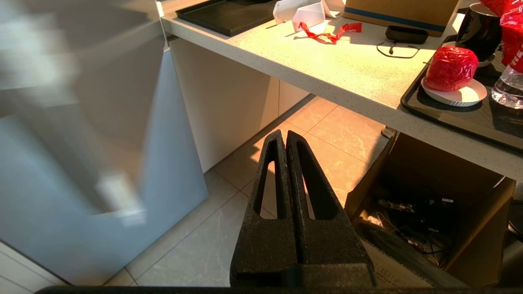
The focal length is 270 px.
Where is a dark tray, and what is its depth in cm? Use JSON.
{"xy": [229, 16], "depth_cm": 76.8}
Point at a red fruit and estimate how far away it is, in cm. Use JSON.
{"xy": [452, 66], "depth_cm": 44.5}
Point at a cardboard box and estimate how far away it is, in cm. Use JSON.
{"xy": [425, 14], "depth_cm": 65.7}
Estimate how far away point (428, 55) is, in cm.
59.9
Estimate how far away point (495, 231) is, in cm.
89.7
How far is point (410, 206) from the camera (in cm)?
107.0
